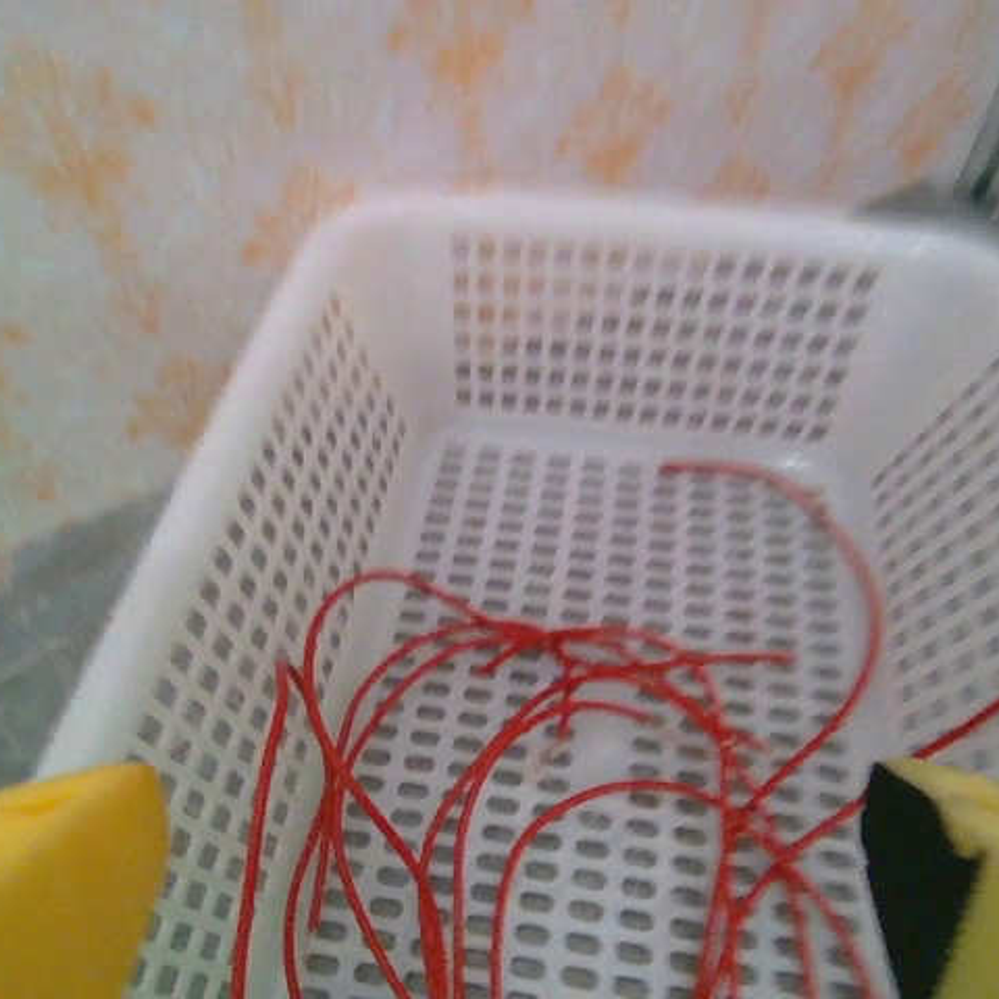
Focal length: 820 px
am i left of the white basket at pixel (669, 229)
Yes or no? Yes
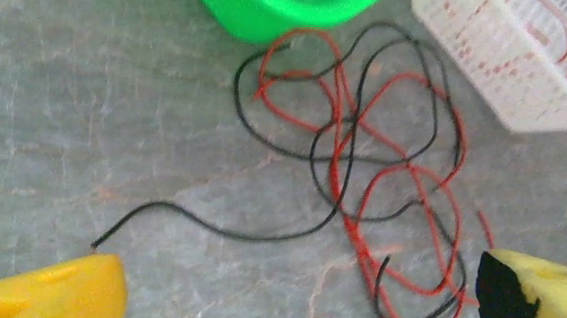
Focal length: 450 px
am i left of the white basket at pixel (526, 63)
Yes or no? Yes
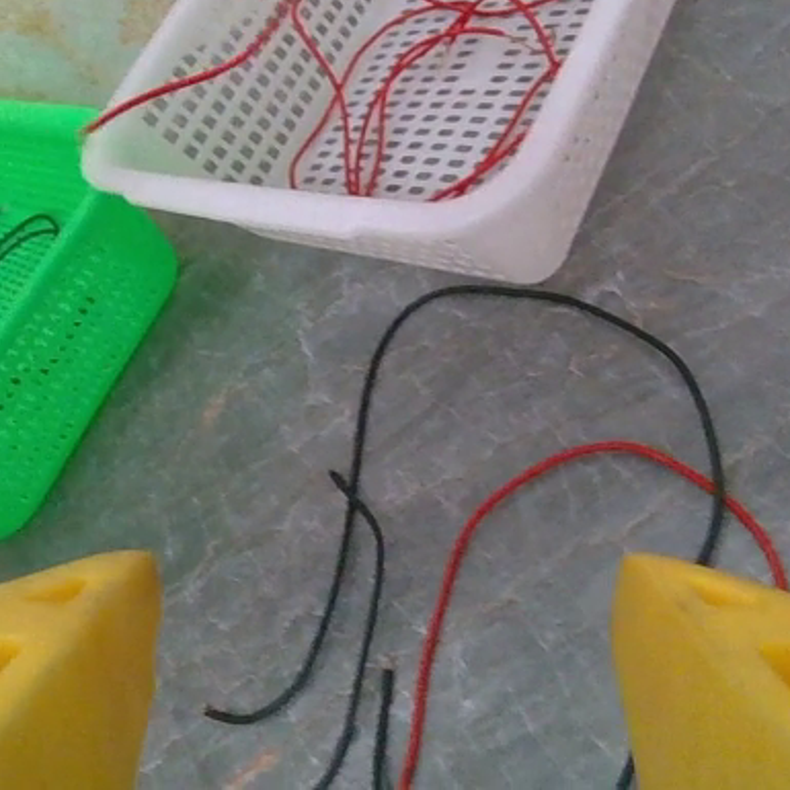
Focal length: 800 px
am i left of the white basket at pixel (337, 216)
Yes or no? No
